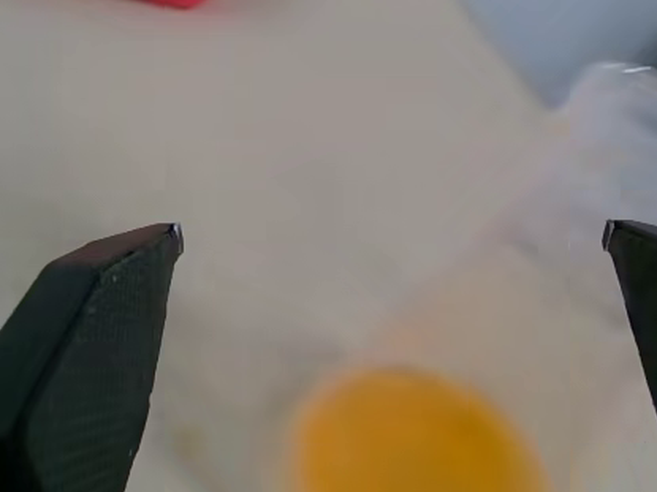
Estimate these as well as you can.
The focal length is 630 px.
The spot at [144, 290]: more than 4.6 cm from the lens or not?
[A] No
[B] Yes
B
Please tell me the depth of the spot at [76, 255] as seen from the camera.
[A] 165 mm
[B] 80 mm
B
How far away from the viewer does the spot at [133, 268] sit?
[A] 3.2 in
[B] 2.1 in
A
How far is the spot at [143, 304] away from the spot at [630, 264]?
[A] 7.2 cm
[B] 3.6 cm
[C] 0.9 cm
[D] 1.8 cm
A
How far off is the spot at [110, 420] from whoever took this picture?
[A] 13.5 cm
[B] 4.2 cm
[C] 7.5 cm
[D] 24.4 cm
C
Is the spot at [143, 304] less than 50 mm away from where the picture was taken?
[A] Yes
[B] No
B
